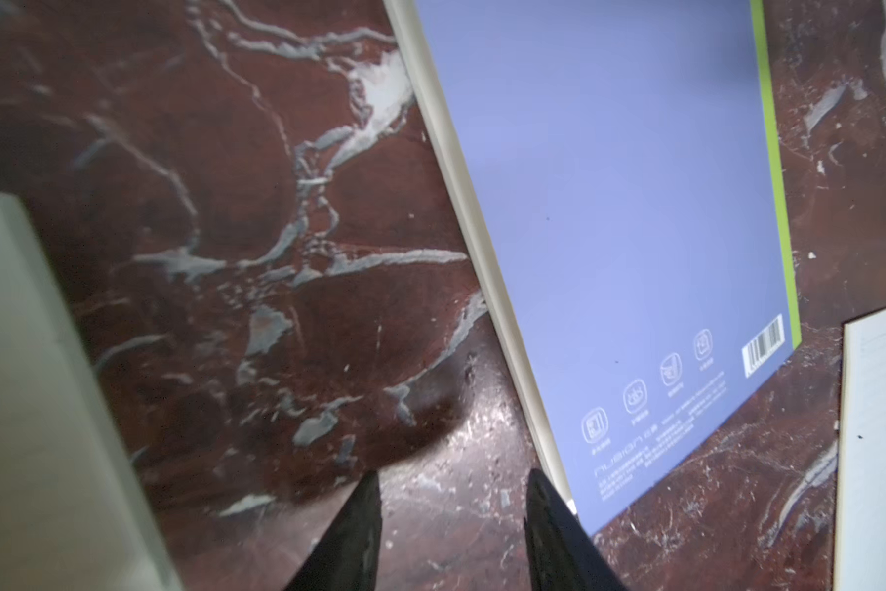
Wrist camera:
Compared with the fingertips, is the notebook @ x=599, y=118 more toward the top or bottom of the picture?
Top.
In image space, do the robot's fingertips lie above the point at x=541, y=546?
Yes.
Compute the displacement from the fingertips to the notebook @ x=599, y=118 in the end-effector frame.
Right by 5.3 cm, then up by 8.7 cm, then forward by 7.0 cm.
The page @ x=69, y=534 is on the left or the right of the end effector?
Left.
